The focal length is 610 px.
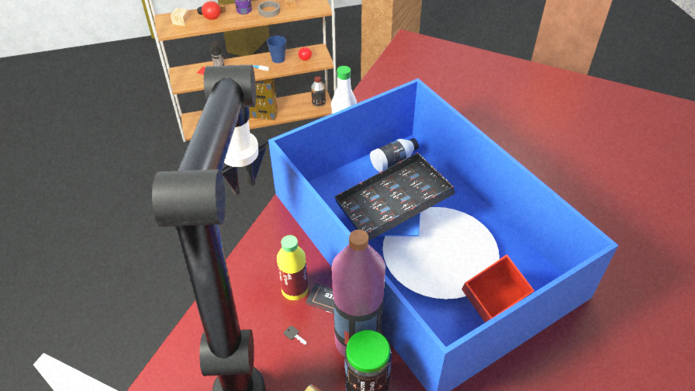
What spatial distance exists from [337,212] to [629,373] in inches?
26.34

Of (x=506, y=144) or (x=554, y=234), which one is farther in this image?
(x=506, y=144)

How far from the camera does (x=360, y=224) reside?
1.296 metres

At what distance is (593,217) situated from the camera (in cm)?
137.8

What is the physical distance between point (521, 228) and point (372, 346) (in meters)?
0.495

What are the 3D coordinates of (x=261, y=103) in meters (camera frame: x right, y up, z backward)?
(-0.406, 0.432, -2.877)

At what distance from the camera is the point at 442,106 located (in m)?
1.399

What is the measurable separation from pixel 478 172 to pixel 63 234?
183.0cm

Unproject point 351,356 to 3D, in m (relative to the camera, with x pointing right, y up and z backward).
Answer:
(0.007, -0.262, -0.998)

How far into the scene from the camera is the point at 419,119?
150.9 cm

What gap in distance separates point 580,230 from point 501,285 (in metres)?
0.183

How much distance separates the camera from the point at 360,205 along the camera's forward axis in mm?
1340

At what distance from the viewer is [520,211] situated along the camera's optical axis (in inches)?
51.37

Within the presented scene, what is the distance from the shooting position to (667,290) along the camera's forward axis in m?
1.243

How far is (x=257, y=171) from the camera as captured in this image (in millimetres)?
1220

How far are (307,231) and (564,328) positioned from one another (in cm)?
55.8

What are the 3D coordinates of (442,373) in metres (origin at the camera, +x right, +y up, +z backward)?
(0.158, -0.296, -1.017)

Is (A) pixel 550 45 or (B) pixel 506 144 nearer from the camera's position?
(B) pixel 506 144

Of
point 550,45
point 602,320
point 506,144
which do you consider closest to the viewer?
point 602,320

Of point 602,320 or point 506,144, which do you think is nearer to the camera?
point 602,320

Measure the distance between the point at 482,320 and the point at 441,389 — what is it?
7.34 inches

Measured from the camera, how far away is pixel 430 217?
1.362m

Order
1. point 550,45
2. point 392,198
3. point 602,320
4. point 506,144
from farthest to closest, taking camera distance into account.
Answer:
point 550,45 → point 506,144 → point 392,198 → point 602,320
